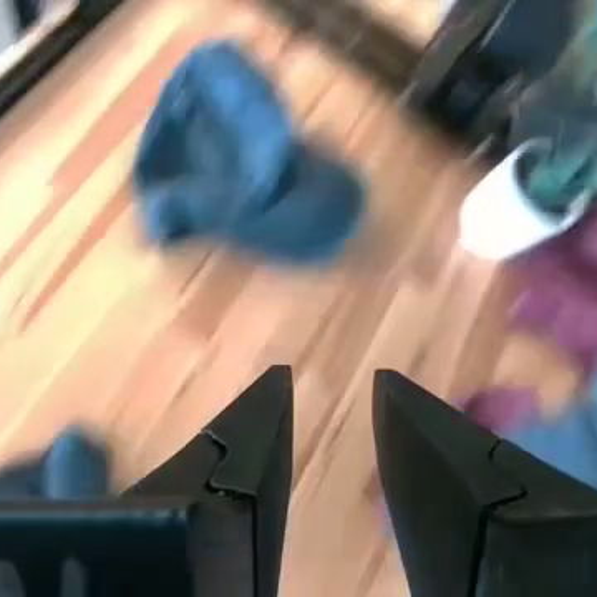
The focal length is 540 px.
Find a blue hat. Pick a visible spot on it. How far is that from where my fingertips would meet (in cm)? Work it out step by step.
Where the fingertips would meet: pixel (345, 397), depth ≈ 11.0 cm
Blue hat: pixel (237, 184), depth ≈ 48.7 cm
Forward = object depth − fingertip depth = 48.7 − 11.0 = 37.7 cm
Right of the fingertips ≈ -6.3 cm
Down from the fingertips ≈ -12.6 cm
Straight-line distance = √(forward² + right² + down²) = √(37.7² + (-6.3)² + (-12.6)²) = 40.2 cm
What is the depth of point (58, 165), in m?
0.498
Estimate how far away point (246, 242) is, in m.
0.508
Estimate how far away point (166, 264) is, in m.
0.497
